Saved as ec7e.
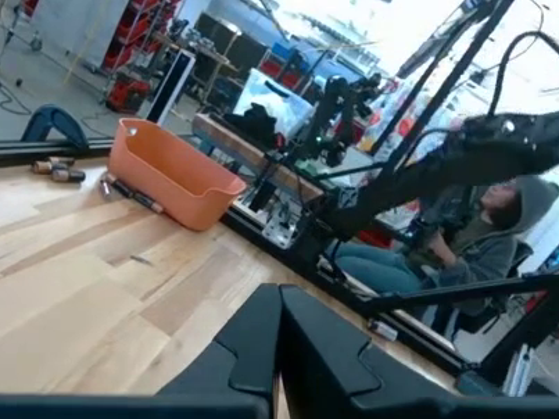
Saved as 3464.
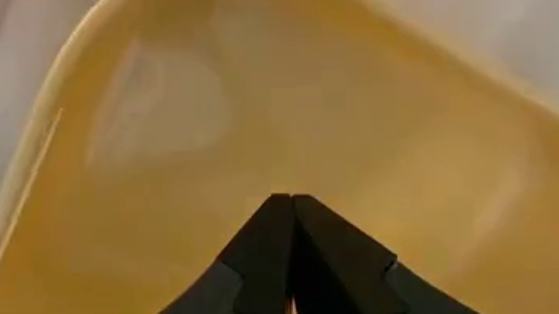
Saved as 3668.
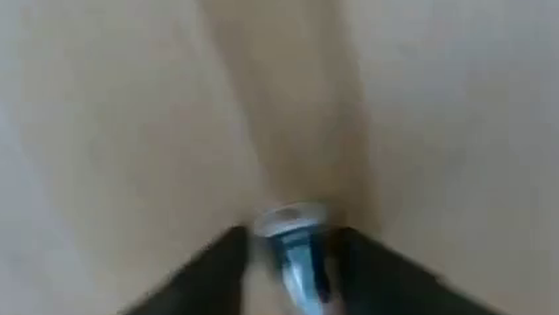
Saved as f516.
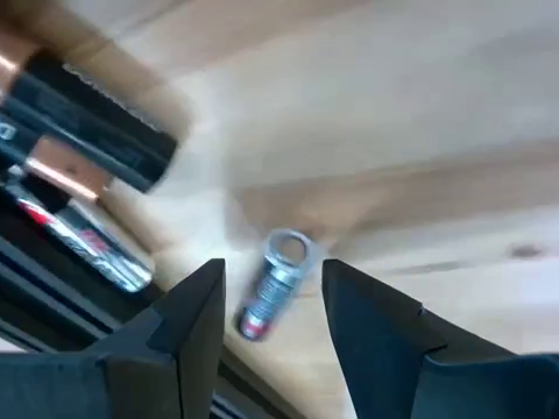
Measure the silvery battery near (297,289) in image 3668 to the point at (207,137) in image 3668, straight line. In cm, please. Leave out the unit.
4.1

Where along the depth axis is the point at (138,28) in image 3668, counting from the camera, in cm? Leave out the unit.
8.9

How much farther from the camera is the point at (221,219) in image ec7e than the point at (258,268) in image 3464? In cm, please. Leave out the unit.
70.5

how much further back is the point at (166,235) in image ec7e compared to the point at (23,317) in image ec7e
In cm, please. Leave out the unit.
27.6

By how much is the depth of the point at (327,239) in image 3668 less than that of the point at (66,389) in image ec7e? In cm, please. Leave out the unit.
18.1

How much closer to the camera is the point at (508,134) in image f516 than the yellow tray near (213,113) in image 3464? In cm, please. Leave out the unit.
9.7

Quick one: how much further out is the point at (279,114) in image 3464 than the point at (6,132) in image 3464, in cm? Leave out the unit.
2.6

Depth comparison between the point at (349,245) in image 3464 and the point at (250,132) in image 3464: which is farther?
point at (250,132) in image 3464

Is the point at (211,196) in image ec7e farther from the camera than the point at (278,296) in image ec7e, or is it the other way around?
point at (211,196) in image ec7e

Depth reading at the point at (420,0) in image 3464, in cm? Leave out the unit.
17.3

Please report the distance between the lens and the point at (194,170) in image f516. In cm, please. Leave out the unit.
9.1

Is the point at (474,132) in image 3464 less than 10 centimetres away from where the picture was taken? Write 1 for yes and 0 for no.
0

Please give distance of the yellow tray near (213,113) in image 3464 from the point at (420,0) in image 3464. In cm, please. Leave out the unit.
7.9

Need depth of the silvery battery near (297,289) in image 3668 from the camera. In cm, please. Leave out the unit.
9.9

